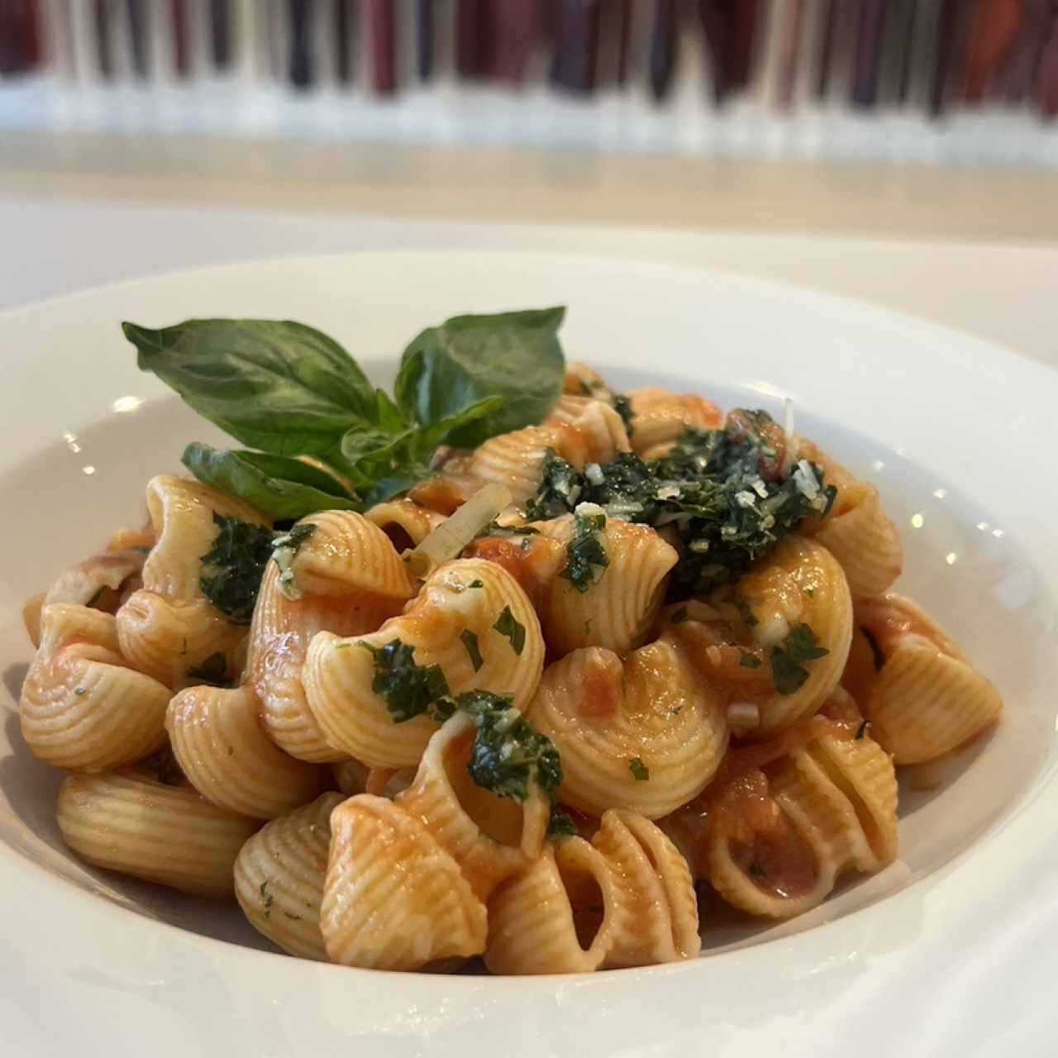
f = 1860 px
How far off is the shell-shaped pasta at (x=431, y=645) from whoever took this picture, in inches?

I'd say 9.5in.

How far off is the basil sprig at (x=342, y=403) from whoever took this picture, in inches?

I'd say 11.7in.

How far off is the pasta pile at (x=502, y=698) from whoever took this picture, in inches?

I'd say 9.4in.

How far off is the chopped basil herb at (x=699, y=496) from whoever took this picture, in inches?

I'd say 10.6in.

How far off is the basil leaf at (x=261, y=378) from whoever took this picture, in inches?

I'd say 11.3in.

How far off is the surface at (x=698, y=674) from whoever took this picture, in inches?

I'd say 10.3in.

